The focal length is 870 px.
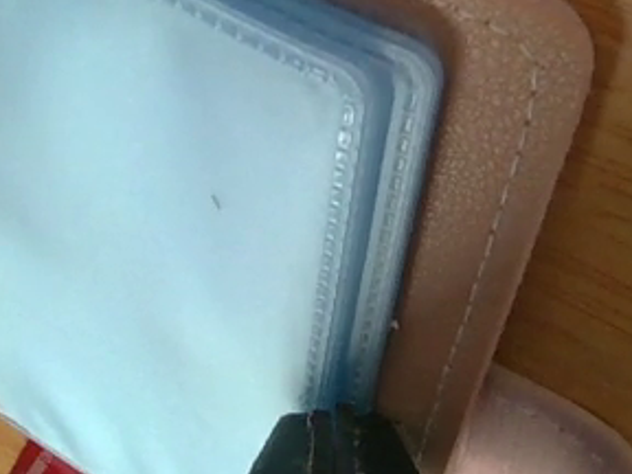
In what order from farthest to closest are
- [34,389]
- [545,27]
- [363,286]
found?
[34,389]
[363,286]
[545,27]

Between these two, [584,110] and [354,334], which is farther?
[354,334]

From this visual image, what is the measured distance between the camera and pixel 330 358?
0.289ft

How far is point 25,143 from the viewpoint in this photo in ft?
0.327

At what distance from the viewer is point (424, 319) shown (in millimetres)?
83

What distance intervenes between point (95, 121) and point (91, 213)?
0.047ft

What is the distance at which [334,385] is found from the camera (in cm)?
9.1

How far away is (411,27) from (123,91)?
0.032 meters

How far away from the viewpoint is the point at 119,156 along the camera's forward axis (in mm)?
90

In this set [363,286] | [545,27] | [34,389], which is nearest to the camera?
[545,27]

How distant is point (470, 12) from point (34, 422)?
0.109 metres

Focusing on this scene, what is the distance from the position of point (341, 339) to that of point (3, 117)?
0.047 m

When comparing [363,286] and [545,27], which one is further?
[363,286]

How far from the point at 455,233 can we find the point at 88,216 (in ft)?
0.151

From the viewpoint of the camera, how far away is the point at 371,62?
0.065 m

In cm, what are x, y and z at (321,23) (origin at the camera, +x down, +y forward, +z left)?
(-1.7, 6.7, 0.0)

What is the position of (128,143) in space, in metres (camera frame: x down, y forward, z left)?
(-0.010, 0.088, 0.019)

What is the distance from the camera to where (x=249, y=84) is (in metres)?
0.073

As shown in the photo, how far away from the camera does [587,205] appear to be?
0.071 m

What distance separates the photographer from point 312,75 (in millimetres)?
68

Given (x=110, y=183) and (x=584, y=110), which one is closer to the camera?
(x=584, y=110)

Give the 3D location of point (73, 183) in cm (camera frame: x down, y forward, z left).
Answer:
(-0.6, 9.8, 2.7)

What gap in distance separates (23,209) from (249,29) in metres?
0.052
